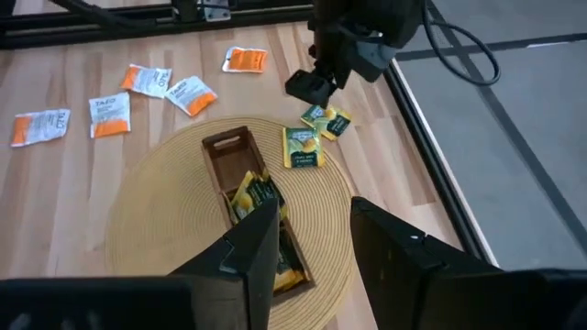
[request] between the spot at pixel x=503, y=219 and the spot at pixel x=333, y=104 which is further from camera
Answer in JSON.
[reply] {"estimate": "spot at pixel x=503, y=219"}
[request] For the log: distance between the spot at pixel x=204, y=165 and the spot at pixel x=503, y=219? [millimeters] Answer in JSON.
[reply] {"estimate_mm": 1469}
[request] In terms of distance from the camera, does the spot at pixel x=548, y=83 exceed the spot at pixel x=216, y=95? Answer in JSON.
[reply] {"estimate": true}
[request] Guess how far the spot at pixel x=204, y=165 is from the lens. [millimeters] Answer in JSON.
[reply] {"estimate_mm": 482}
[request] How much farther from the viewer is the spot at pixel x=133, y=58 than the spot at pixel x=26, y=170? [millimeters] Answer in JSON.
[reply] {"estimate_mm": 119}
